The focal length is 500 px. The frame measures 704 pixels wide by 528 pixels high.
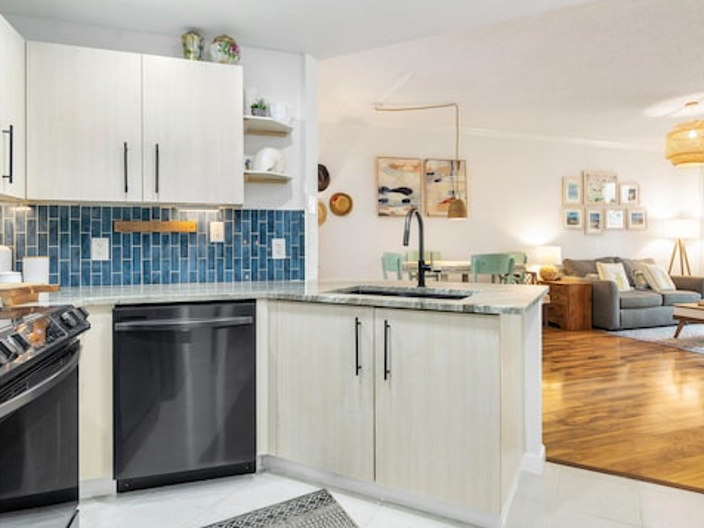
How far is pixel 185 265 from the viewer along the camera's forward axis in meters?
2.83

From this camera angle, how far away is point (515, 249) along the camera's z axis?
6832 millimetres

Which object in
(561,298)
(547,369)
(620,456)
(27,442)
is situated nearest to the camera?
(27,442)

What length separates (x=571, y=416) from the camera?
293 cm

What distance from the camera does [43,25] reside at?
104 inches

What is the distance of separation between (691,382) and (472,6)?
3.11 metres

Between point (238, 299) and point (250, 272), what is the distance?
28.9 inches

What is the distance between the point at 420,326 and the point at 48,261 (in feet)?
6.16

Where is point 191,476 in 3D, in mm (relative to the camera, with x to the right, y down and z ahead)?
(-698, 932, 2241)

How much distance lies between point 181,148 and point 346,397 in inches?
58.4

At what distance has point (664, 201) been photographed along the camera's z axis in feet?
24.4

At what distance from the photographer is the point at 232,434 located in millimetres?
2248

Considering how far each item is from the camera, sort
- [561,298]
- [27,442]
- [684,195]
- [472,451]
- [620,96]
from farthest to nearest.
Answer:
[684,195] → [561,298] → [620,96] → [472,451] → [27,442]

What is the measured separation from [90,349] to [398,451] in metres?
1.31

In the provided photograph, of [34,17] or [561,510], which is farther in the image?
[34,17]

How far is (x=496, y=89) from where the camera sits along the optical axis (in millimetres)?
4881

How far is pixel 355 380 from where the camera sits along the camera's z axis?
2.06m

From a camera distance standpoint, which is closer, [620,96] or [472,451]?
[472,451]

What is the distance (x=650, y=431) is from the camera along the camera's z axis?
8.73ft

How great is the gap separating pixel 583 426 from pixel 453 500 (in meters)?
1.32

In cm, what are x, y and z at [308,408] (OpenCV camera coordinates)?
(-19, 64, 221)

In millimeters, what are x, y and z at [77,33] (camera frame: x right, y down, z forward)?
(-1440, -1219, 2691)

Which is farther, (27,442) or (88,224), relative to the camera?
(88,224)
